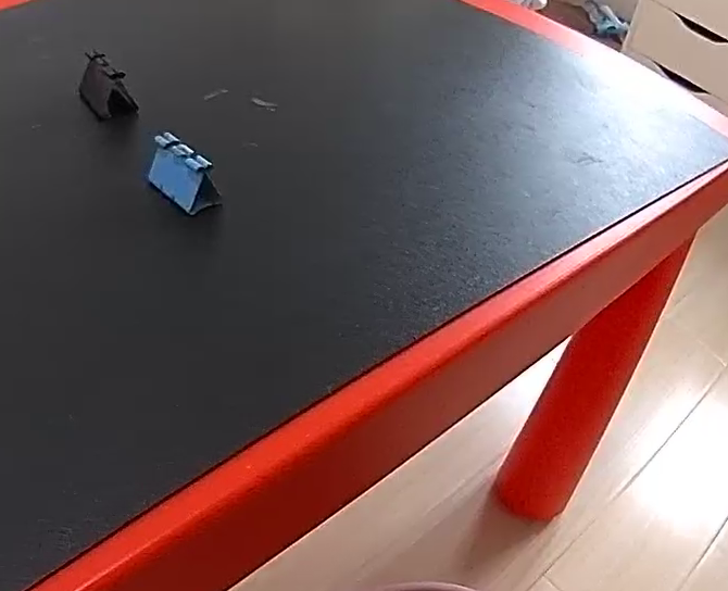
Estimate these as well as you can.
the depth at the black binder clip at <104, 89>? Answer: 290 millimetres.
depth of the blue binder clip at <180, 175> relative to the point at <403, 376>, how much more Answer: 44 millimetres.
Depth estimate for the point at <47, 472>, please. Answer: 155 millimetres.
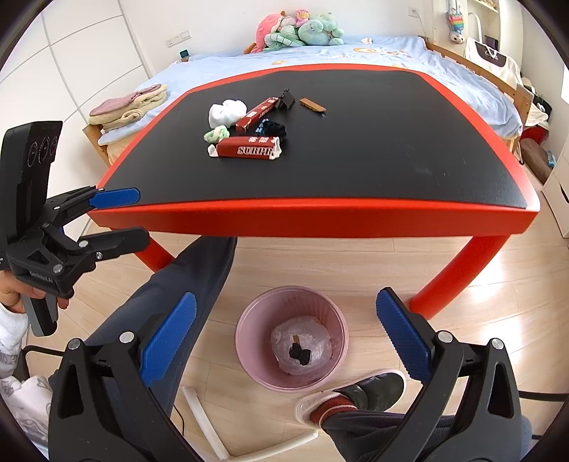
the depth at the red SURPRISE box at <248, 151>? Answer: 232 millimetres.
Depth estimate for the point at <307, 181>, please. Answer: 197 millimetres.
